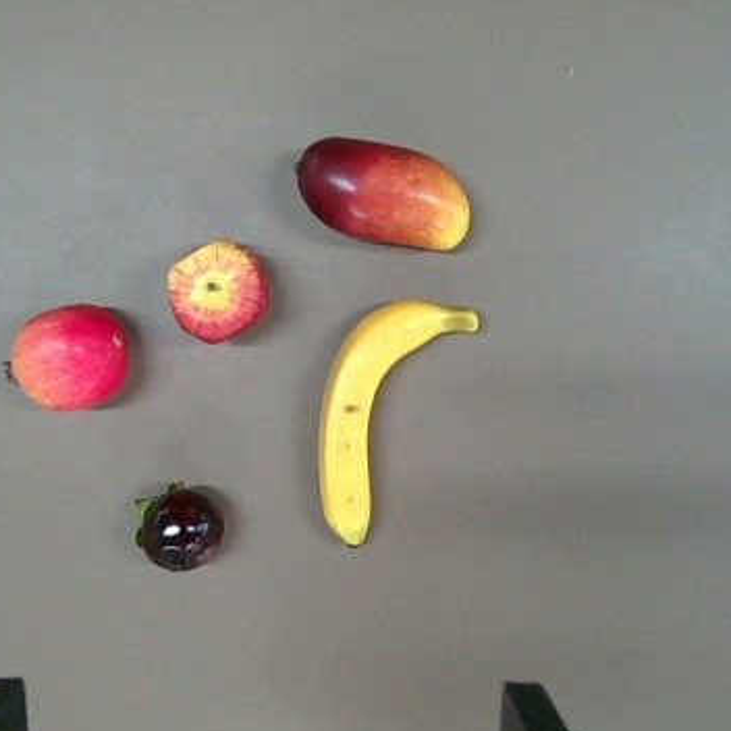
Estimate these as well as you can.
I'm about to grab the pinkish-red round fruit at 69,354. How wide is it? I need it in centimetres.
Approx. 7.7 cm.
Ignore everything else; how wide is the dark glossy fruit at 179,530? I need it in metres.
Approx. 0.059 m.
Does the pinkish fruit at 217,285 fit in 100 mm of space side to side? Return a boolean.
True
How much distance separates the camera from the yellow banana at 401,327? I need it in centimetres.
Approx. 56.3 cm.
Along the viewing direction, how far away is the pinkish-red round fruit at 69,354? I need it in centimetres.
Approx. 53.7 cm.
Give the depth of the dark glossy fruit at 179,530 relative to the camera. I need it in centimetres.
Approx. 57.3 cm.
